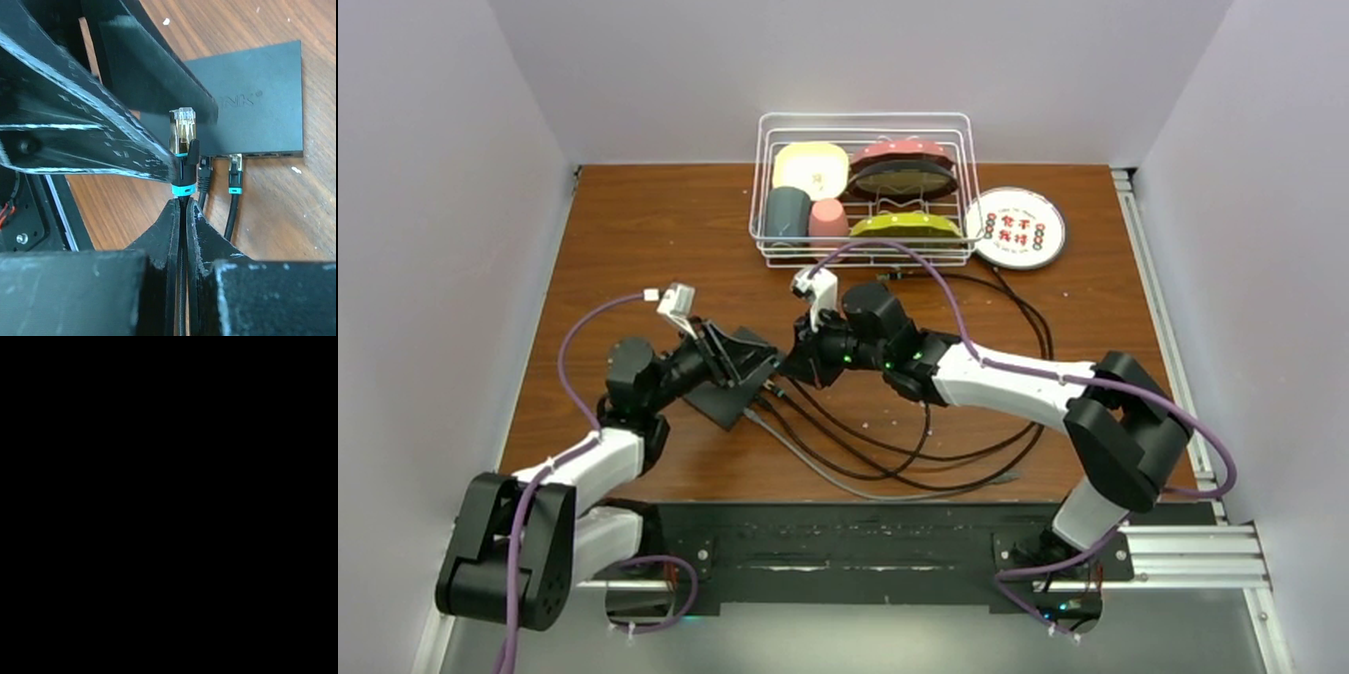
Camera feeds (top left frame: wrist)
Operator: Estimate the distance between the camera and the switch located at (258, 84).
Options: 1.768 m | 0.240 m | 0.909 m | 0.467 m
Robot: 0.240 m
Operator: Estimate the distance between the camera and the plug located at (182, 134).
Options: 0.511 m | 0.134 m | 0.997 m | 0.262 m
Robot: 0.134 m
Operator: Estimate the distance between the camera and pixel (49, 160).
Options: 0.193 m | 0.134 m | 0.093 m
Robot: 0.134 m
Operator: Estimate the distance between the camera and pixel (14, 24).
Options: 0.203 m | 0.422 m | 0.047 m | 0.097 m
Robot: 0.097 m
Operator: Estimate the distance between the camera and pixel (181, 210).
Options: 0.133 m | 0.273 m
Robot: 0.133 m
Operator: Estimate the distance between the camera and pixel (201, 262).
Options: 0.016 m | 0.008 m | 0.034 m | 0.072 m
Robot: 0.072 m
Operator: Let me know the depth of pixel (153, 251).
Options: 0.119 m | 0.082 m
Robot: 0.082 m
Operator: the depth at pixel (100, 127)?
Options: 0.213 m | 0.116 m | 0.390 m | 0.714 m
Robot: 0.116 m
